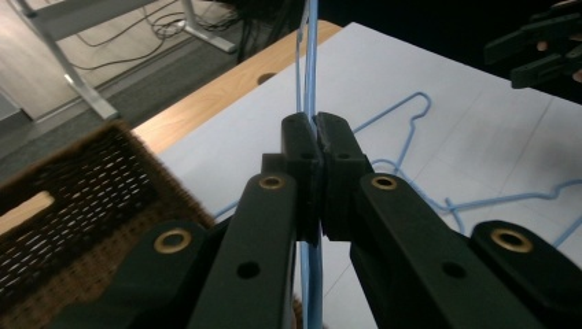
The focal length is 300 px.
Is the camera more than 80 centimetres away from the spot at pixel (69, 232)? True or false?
False.

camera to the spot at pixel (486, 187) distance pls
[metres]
About 0.384 metres from the camera.

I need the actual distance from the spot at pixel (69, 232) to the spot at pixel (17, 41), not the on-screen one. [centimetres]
Approximately 227.8 centimetres.

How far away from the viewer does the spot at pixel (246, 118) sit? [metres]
Close to 0.470 metres.

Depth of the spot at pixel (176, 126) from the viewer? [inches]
The depth is 19.2 inches.

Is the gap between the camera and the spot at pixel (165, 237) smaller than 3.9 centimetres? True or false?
False.

